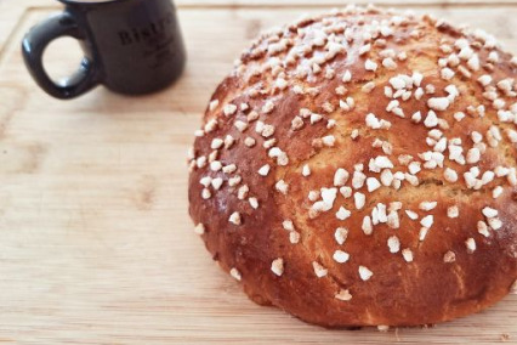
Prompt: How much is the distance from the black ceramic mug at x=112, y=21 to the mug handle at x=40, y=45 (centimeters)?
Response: about 4.8 cm

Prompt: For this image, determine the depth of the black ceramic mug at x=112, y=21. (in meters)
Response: about 0.586 m

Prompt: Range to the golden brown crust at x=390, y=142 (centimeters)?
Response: about 47.6 cm

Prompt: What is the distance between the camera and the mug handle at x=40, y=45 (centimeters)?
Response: about 57.8 cm

